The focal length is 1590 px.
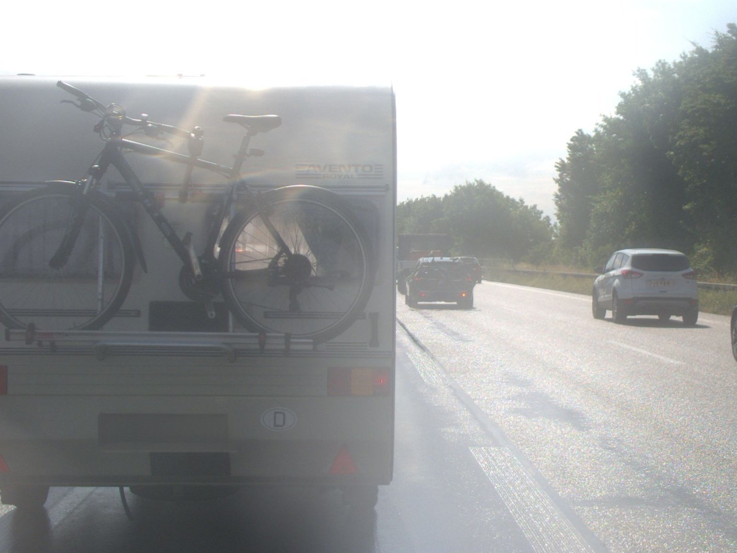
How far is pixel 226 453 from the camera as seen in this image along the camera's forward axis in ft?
24.8

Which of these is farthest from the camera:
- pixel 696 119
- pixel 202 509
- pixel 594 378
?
pixel 696 119

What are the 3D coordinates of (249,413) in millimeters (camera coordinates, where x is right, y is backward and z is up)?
(-548, -7374, -628)

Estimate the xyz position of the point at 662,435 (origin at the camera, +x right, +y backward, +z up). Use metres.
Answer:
(2.51, -13.62, -1.35)

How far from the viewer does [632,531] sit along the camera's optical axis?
8.80 metres

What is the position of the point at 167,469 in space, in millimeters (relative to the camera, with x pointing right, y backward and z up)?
(-940, -7457, -898)

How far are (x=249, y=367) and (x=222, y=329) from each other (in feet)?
0.88

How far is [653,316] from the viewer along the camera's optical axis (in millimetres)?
34598

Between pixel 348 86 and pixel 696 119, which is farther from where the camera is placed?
pixel 696 119

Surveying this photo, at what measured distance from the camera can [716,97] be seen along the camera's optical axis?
168ft

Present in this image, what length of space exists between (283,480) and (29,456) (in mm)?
1184

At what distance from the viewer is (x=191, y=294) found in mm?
7186

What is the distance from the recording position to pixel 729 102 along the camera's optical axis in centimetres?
5011

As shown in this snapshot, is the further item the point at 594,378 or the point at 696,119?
the point at 696,119

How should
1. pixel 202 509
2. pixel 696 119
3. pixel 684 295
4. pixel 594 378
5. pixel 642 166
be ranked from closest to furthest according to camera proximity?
pixel 202 509 < pixel 594 378 < pixel 684 295 < pixel 696 119 < pixel 642 166

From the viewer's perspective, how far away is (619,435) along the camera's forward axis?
44.3ft

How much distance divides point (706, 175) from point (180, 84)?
5203 centimetres

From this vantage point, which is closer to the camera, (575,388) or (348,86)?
(348,86)

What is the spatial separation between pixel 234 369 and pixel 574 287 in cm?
6345

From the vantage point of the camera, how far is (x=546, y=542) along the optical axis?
8.43m

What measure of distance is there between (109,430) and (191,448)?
0.39m

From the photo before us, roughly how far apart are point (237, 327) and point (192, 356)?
0.29 metres

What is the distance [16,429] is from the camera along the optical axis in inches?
289
